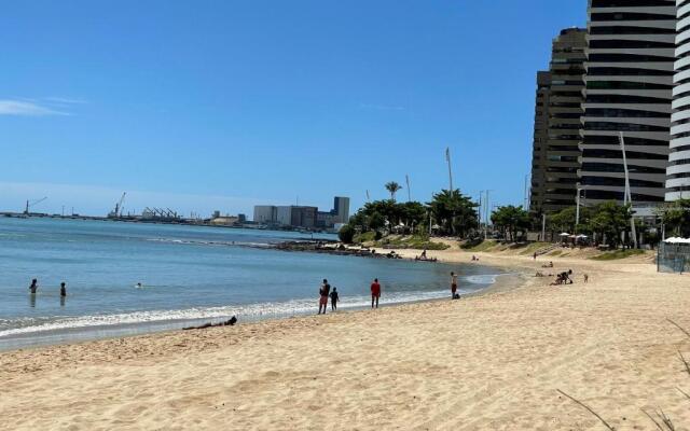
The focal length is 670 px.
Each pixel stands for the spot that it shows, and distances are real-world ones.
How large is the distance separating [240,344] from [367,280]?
131 ft

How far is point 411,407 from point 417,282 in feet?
149

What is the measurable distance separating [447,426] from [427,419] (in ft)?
1.30

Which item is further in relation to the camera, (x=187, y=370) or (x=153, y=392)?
(x=187, y=370)

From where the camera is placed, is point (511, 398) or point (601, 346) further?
point (601, 346)

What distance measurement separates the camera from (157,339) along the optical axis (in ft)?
64.9

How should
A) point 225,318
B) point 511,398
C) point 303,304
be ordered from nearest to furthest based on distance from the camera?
point 511,398, point 225,318, point 303,304

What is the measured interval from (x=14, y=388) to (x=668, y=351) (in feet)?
42.0

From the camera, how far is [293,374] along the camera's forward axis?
1297 centimetres

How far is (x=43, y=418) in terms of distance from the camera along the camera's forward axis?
10.1 metres

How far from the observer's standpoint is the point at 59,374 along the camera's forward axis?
1364 cm

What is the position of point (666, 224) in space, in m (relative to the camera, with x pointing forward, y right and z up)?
(79.44, 37.97, -1.08)

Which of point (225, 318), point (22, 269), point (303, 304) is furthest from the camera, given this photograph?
point (22, 269)

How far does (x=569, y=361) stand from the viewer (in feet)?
44.7

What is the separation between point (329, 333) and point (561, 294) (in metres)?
17.4

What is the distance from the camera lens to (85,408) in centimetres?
1058

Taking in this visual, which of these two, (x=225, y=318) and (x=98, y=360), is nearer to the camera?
(x=98, y=360)

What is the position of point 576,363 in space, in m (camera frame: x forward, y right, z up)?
(13.39, 4.60, -2.95)

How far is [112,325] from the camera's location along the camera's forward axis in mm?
25953

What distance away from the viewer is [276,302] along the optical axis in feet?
122

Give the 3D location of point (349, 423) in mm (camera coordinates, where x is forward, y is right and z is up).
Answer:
(9797, 71, -3035)

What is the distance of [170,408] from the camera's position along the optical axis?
10.5 m

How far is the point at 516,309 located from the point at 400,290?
76.5ft
